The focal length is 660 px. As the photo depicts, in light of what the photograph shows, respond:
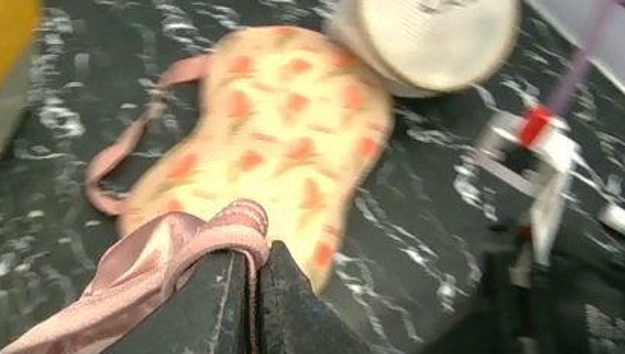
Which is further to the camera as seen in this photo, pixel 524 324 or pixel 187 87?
pixel 187 87

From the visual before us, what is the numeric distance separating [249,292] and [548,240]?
0.868ft

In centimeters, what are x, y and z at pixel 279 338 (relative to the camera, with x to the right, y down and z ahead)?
(-0.5, 2.2, 8.8)

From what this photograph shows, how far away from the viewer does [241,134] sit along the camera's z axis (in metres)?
0.558

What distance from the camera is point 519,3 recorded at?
2.570 feet

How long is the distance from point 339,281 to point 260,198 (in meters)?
0.100

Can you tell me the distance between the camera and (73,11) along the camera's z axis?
656mm

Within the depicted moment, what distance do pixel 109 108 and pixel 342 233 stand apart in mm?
246

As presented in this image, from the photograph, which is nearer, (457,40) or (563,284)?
(563,284)

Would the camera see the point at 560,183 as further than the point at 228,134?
No

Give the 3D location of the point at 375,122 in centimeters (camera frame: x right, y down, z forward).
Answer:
(5.6, -5.0, 60.7)

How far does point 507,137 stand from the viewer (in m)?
0.342

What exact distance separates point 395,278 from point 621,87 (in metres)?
0.365

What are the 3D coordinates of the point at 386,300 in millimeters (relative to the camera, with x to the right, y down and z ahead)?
(61, 104, 565)

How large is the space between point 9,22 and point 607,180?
56.9cm

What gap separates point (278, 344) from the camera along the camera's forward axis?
3.45 inches

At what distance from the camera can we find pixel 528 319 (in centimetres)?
35.2

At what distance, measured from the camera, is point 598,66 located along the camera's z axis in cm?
75.2

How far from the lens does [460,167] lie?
649mm

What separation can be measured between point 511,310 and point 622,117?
450 millimetres

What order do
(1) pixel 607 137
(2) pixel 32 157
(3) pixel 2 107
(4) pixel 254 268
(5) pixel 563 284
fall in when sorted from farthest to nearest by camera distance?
1. (1) pixel 607 137
2. (2) pixel 32 157
3. (3) pixel 2 107
4. (5) pixel 563 284
5. (4) pixel 254 268

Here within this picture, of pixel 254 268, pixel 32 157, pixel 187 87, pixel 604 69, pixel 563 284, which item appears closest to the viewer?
pixel 254 268

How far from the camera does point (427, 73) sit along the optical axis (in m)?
0.591
